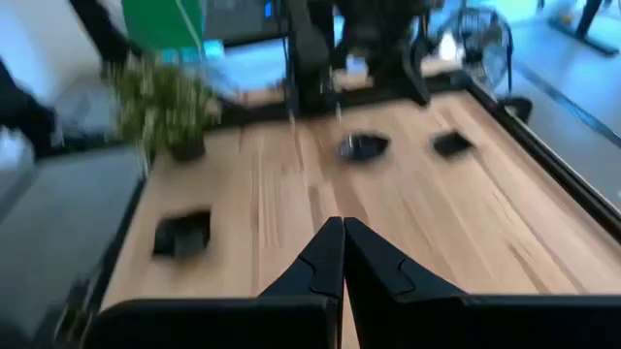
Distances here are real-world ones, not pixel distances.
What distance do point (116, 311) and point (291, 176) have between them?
55.8 cm

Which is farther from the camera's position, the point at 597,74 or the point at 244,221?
the point at 597,74

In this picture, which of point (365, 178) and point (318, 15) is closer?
point (365, 178)

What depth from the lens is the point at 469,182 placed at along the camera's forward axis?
21.03 inches

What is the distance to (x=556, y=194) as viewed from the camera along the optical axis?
1.623 feet

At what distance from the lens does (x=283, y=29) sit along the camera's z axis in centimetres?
62.6

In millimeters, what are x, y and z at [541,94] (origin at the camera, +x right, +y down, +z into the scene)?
(1607, -574, 2216)

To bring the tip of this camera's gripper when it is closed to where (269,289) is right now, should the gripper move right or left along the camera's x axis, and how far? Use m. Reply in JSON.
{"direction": "left", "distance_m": 0.020}

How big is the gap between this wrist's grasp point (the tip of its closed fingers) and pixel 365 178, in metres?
0.465

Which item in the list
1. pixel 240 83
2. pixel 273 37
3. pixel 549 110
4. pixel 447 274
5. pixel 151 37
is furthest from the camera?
pixel 151 37

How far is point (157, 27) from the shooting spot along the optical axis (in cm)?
296.4

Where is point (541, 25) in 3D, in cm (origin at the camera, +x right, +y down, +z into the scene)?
(221.1, -146.5, 304.8)

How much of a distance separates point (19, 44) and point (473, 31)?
11.200 feet

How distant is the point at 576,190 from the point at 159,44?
3498 millimetres

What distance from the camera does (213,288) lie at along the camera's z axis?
0.444 metres

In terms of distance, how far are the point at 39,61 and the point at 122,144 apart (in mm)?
2833

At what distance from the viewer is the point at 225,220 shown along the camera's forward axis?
532 millimetres

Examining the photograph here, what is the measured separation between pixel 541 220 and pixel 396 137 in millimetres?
287

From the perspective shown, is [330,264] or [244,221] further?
[244,221]

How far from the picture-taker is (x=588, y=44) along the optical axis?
8.761ft

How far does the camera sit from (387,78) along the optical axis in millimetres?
381

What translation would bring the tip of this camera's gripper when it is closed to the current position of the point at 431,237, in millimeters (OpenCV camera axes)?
(160, 74, 355)

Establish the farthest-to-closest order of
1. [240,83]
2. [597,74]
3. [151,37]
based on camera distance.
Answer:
1. [151,37]
2. [597,74]
3. [240,83]

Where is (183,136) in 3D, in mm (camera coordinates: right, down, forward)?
(-227, -67, 539)

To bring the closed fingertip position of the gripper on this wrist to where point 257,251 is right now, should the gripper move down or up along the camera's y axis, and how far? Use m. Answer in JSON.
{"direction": "down", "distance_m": 0.098}

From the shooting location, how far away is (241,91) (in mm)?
841

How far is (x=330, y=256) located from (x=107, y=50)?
66.0 cm
